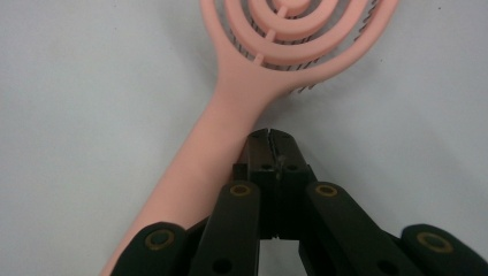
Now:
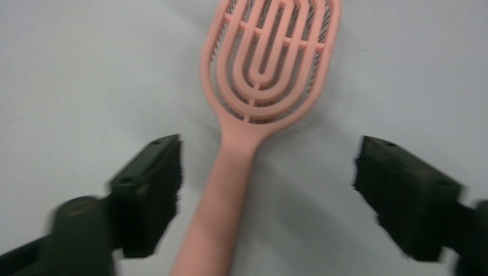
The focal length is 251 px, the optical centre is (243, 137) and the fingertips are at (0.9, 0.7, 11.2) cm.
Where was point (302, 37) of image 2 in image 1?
out of view
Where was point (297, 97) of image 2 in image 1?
[341, 37]
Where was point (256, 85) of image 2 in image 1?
[281, 10]
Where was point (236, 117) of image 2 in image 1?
[242, 54]
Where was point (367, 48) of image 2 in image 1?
[441, 7]
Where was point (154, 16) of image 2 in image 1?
out of view
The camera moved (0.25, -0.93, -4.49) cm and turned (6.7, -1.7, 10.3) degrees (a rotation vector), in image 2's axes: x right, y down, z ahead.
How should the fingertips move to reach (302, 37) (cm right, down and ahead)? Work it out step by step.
Same point in image 1: out of view, so can't triangulate
Estimated depth ≈ 15.5 cm
Right of the camera = (x − centre x) × depth / focal length = (302 − 243) × 15.5 / 251 = 3.6 cm
Down from the camera = (y − centre y) × depth / focal length = (37 − 137) × 15.5 / 251 = -6.2 cm
Offset = (right, down, depth) − fingertips = (3.6, -6.2, 15.5) − (0.9, 0.7, 11.2) = (2.7, -6.9, 4.3) cm
Between the fingers? no
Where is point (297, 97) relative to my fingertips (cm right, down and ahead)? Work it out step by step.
Same point in image 1: (341, 37)
Lens distortion: small
With the camera's turn undone = (341, 37) rotated by (-6.7, 1.7, -10.3) degrees = (329, 53)
Disparity in y = 53 − 97 = -44 px
Pixels from centre = 53 − 137 = -84 px
Depth = (focal length × move down − pixels from centre × move ahead) / disparity = (251 × (-0.93) − (-84) × (-4.49)) / (-44) = (-233.43 − 377.16) / (-44) = -610.59 / (-44) = 13.9 cm
Right of the camera = (x − centre x) × depth / focal length = (297 − 243) × 13.9 / 251 = 3.0 cm
Down from the camera = (y − centre y) × depth / focal length = (97 − 137) × 13.9 / 251 = -2.2 cm
Offset = (right, down, depth) − fingertips = (3.0, -2.2, 13.9) − (0.9, 0.7, 11.2) = (2.1, -2.9, 2.7) cm
Between the fingers? no
